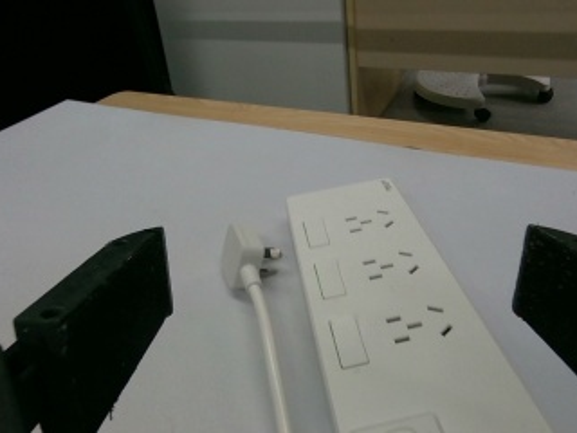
- What's the range from the camera to the surface at x=325, y=123, in centimeters? Reply in plain English.
- In this image, the depth of the surface at x=325, y=123 is roughly 50.0 centimetres.
- Pick the farther one: the surface at x=291, y=44 or the surface at x=244, y=255. Reply in plain English.
- Comparing the surface at x=291, y=44 with the surface at x=244, y=255, the object at greater depth is the surface at x=291, y=44.
- Looking at this photo, what's the depth of the surface at x=199, y=199, in centimeters? Reply in plain English.
- The estimated depth of the surface at x=199, y=199 from the camera is 36.7 centimetres.
- I need to know: is the surface at x=15, y=311 over 20 centimetres from the camera? (yes/no)
- Yes.
